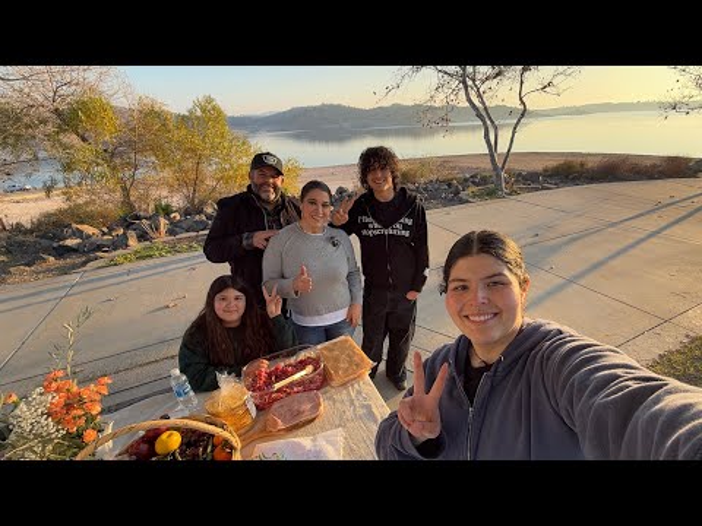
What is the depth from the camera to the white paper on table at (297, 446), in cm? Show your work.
Edge pixels: (255, 445), (344, 445)
Actual size across the view ≈ 36.8 cm
Apparent size = 344 - 255 = 89 px
Focal length ≈ 370 px
Distance from the camera = focal length × actual size / apparent size = 370 × 36.8 / 89 = 153.0 cm
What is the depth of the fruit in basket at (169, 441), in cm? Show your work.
Edge pixels: (154, 443), (181, 443)
Actual size across the view ≈ 9.8 cm
Apparent size = 181 - 154 = 27 px
Distance from the camera = focal length × actual size / apparent size = 370 × 9.8 / 27 = 134.3 cm
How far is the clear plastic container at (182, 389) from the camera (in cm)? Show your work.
Edge pixels: (175, 368), (190, 411)
Actual size across the view ≈ 23.2 cm
Apparent size = √((190 - 175)² + (411 - 368)²) = 46 px
Distance from the camera = focal length × actual size / apparent size = 370 × 23.2 / 46 = 186.6 cm
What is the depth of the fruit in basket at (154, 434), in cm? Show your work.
Edge pixels: (143, 438), (168, 428)
Actual size across the view ≈ 10.1 cm
Apparent size = √((168 - 143)² + (438 - 428)²) = 27 px
Distance from the camera = focal length × actual size / apparent size = 370 × 10.1 / 27 = 138.4 cm
